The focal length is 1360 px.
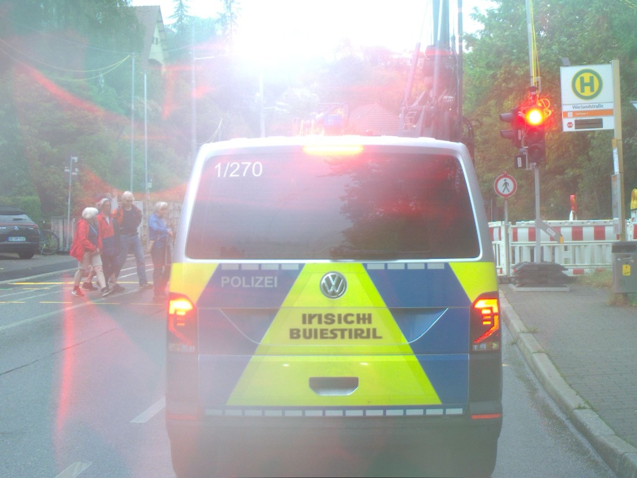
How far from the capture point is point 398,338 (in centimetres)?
701

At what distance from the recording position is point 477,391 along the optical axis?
7.01m

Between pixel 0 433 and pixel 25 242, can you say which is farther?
pixel 25 242

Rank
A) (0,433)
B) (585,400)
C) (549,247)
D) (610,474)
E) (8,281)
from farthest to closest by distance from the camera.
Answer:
(8,281), (549,247), (585,400), (0,433), (610,474)

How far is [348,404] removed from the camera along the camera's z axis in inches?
275

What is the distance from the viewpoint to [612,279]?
22905 millimetres

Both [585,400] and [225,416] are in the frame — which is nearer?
[225,416]

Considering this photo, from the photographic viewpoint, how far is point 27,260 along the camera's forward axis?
114ft

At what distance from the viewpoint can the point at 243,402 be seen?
7.04 metres

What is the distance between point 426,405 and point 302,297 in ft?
2.77

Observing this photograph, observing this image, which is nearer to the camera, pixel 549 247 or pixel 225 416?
pixel 225 416

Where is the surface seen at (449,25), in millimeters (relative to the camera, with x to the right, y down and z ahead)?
(5589, -9013, 57954)

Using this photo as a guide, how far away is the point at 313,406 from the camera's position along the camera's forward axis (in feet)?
22.9

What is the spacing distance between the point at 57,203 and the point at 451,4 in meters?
21.6

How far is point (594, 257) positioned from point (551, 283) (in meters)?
2.29

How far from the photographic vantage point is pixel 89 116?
1723 inches

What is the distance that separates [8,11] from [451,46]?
59.1 ft

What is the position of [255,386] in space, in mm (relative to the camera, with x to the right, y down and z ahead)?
(-323, 752, 6994)

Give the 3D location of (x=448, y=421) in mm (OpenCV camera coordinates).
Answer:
(672, 933, 7019)

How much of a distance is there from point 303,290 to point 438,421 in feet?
3.17

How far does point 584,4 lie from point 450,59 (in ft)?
80.4

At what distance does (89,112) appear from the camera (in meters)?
43.8

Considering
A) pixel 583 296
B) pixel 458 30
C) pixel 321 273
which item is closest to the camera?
pixel 321 273
